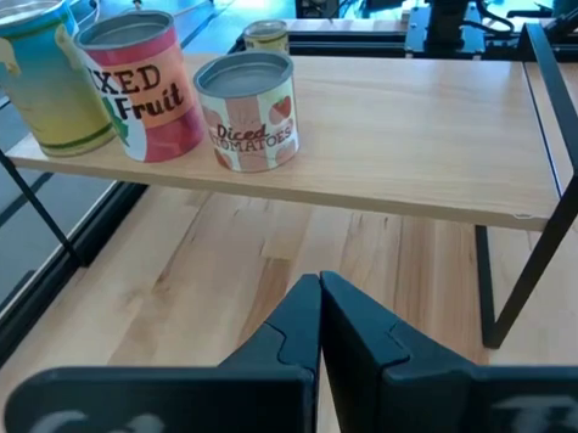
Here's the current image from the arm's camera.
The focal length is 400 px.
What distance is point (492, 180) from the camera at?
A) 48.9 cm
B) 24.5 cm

B

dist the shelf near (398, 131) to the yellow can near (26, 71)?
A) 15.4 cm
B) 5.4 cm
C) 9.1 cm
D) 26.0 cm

D

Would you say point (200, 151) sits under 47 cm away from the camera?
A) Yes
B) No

A

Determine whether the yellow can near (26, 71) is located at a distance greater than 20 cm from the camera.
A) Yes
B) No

A

